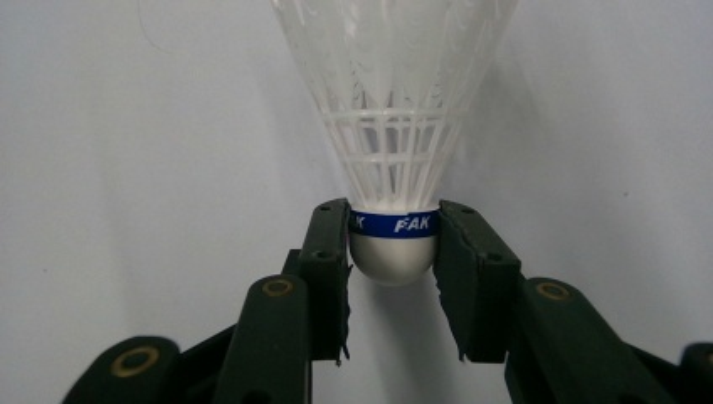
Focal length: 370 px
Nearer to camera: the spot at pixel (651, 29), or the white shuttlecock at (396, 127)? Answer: The white shuttlecock at (396, 127) is the nearer one.
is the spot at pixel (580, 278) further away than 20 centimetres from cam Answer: Nope
